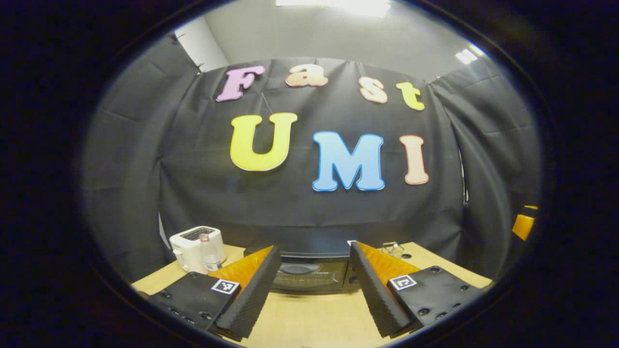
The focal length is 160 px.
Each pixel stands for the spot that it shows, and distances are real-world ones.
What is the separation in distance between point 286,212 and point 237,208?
25.0cm

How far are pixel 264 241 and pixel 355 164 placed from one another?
1.821 ft

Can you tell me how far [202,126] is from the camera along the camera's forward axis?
27.65 inches

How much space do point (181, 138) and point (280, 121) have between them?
0.653 metres

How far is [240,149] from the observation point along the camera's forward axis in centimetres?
70.6

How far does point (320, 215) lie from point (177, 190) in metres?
0.834

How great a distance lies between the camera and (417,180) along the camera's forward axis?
71.3cm

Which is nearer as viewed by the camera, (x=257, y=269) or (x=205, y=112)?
(x=257, y=269)

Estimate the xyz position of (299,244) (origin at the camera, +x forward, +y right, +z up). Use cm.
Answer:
(42.6, -3.1, -23.0)

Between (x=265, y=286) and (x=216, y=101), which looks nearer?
(x=265, y=286)

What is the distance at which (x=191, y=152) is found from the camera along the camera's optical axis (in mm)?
681

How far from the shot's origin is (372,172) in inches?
28.38

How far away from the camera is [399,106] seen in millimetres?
778

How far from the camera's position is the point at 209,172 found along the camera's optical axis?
2.250ft

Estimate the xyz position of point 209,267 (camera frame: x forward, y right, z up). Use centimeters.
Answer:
(32.6, -31.5, -31.9)

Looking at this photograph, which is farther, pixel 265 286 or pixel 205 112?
pixel 205 112

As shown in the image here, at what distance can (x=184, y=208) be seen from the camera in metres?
0.661

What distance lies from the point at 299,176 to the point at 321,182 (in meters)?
0.108

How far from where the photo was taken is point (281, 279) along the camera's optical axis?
0.356 m

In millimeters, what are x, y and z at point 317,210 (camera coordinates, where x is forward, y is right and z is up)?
(705, 35, -176)

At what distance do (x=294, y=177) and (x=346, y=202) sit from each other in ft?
0.915
